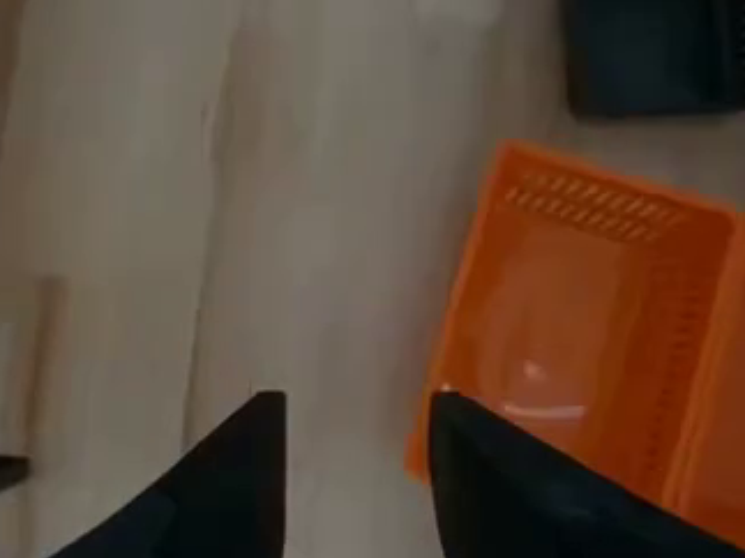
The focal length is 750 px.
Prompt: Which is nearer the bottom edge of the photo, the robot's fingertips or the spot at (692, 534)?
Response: The spot at (692, 534).

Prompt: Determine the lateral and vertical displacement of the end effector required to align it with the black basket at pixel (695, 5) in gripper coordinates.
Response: Right: 19.5 cm / up: 6.9 cm.

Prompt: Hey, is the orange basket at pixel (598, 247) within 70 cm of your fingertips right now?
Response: Yes.

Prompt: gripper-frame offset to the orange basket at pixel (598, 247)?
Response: Right: 14.0 cm / down: 4.7 cm / forward: 26.6 cm.

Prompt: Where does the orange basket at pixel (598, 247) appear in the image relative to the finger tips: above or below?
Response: Above.

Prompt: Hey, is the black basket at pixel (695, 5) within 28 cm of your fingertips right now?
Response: No.

